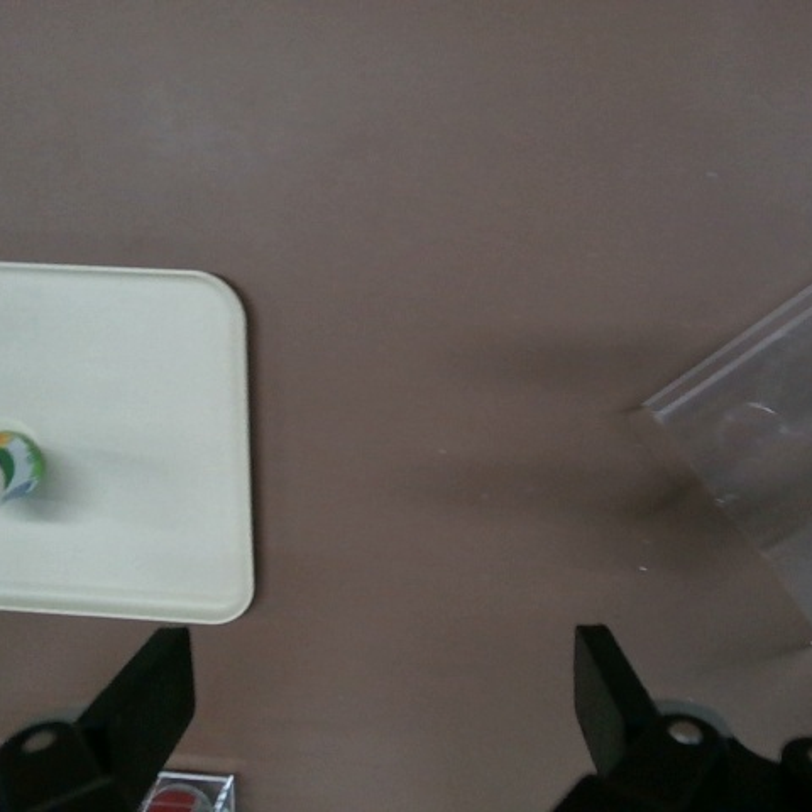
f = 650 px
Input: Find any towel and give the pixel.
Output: The camera can't see the towel from here.
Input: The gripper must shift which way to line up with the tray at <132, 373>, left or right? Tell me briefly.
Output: The tray at <132, 373> lies to the gripper's left.
